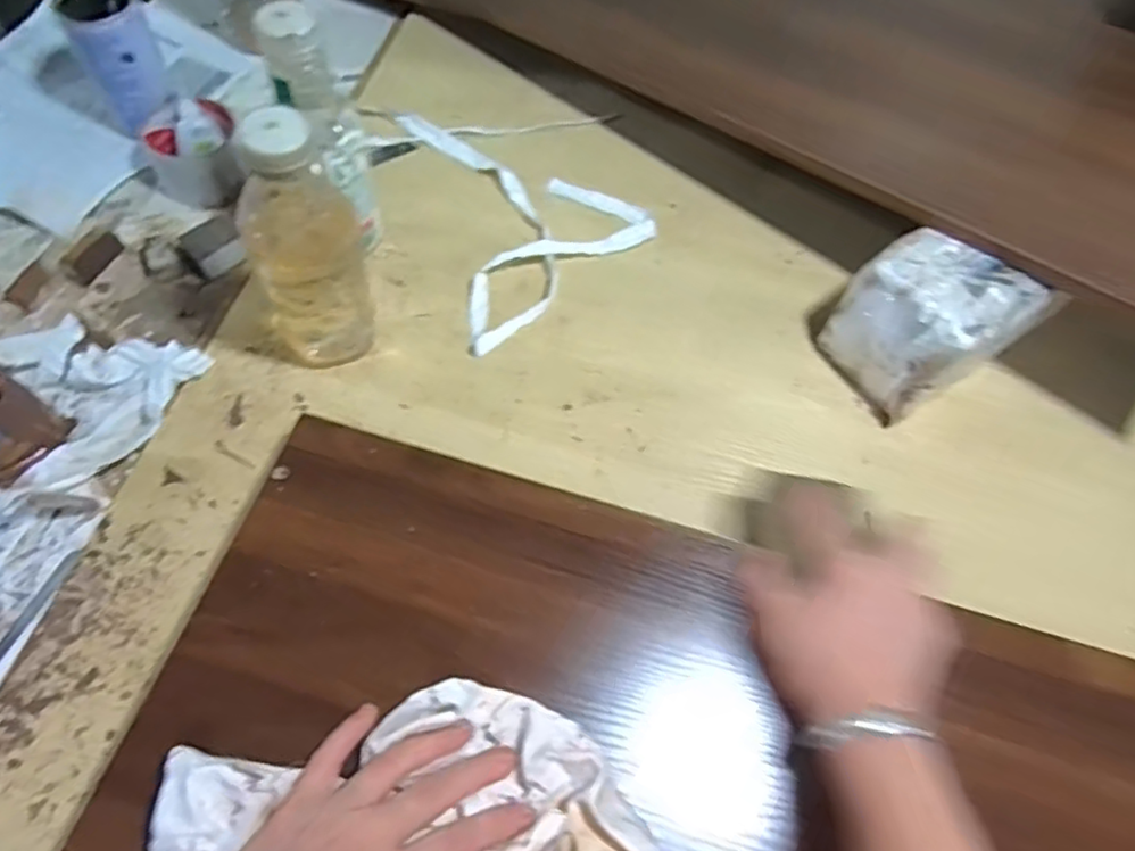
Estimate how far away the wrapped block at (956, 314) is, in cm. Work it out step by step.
Opposite edges: (884, 425), (1062, 292)
Real size ≈ 17.8 cm
Apparent size = √((1062 - 884)² + (425 - 292)²) = 222 px
Focal length ≈ 730 px
Distance from the camera = focal length × real size / apparent size = 730 × 17.8 / 222 = 58.5 cm
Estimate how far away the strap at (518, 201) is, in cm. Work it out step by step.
Opposite edges: (364, 107), (481, 356)
Real size ≈ 25.3 cm
Apparent size = √((481 - 364)² + (356 - 107)²) = 275 px
Distance from the camera = focal length × real size / apparent size = 730 × 25.3 / 275 = 67.2 cm
